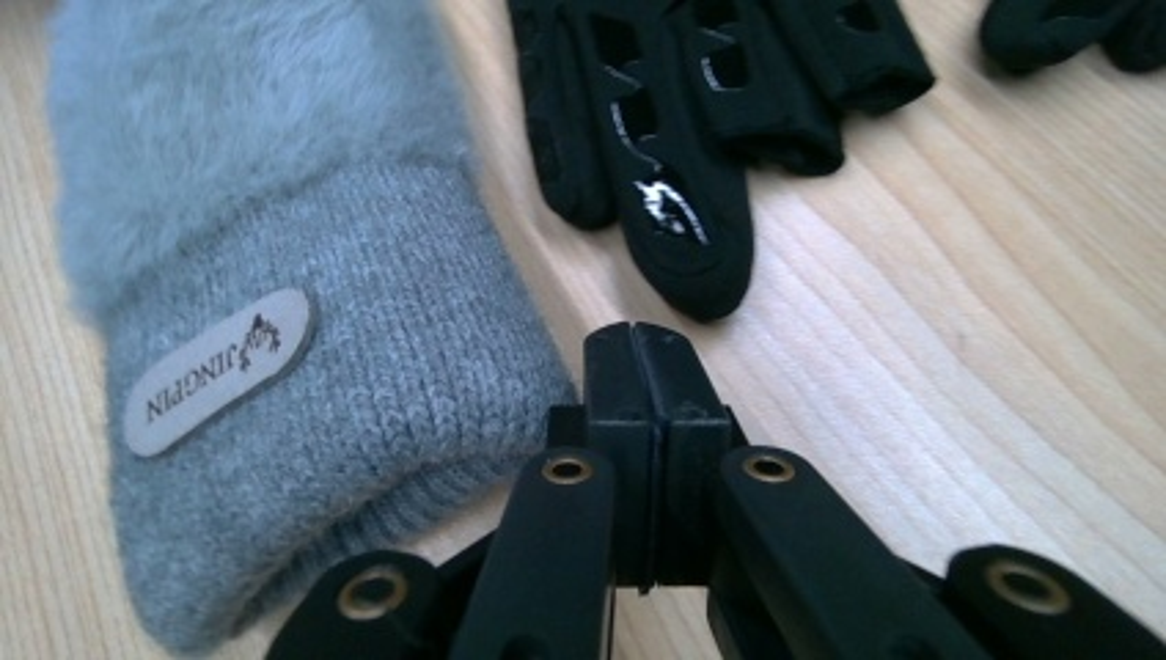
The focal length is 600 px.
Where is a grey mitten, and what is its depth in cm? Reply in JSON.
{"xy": [257, 116], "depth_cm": 13.6}
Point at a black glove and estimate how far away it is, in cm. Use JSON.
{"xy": [683, 89], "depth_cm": 13.6}
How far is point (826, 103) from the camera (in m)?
0.138
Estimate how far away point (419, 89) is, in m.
0.146
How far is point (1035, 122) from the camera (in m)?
0.148
